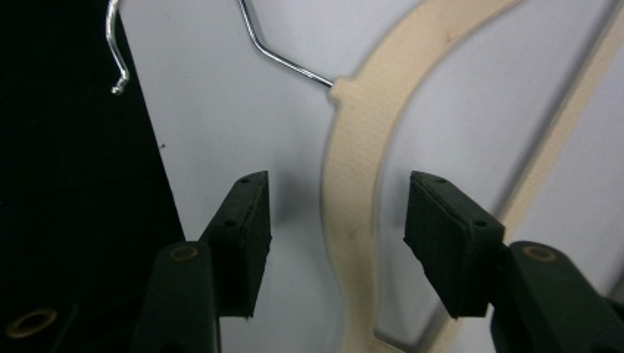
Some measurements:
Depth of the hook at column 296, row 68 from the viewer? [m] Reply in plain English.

Along the camera's viewing axis, the hook at column 296, row 68 is 0.103 m out.

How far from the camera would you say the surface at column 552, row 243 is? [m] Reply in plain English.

As far as I can tell, the surface at column 552, row 243 is 0.111 m from the camera.

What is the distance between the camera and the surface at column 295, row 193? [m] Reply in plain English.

The surface at column 295, row 193 lies at roughly 0.109 m from the camera.

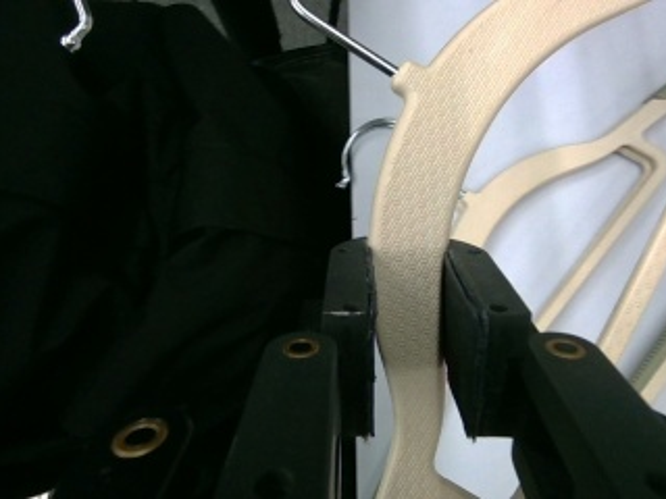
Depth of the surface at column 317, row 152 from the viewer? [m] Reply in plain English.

Along the camera's viewing axis, the surface at column 317, row 152 is 0.340 m out.

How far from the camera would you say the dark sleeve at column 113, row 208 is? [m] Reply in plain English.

As far as I can tell, the dark sleeve at column 113, row 208 is 0.327 m from the camera.

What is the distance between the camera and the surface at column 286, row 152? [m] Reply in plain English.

The surface at column 286, row 152 lies at roughly 0.325 m from the camera.

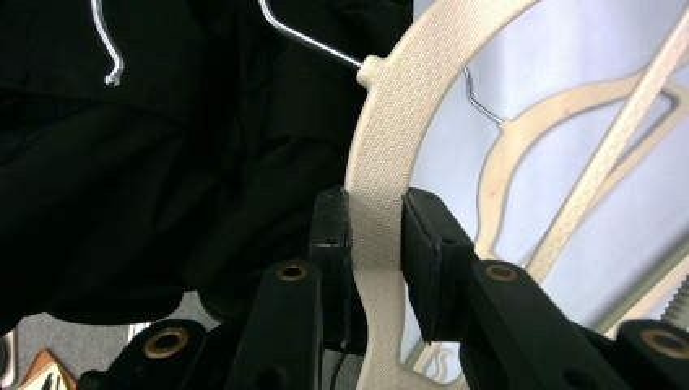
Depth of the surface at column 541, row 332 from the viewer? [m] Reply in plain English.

Along the camera's viewing axis, the surface at column 541, row 332 is 0.052 m out.

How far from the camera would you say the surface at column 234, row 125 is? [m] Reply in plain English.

As far as I can tell, the surface at column 234, row 125 is 0.349 m from the camera.

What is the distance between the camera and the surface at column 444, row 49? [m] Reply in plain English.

The surface at column 444, row 49 lies at roughly 0.082 m from the camera.

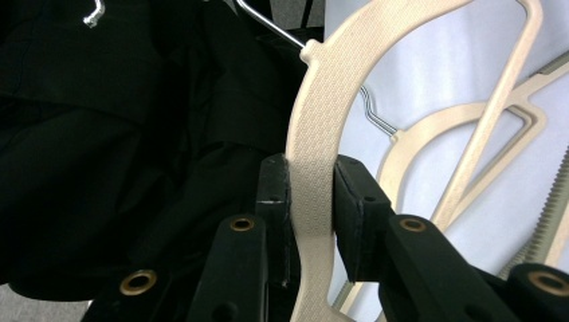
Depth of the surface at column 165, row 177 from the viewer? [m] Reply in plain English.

Along the camera's viewing axis, the surface at column 165, row 177 is 0.304 m out.

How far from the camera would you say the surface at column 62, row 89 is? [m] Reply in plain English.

As far as I can tell, the surface at column 62, row 89 is 0.243 m from the camera.

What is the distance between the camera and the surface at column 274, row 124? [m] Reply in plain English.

The surface at column 274, row 124 lies at roughly 0.315 m from the camera.

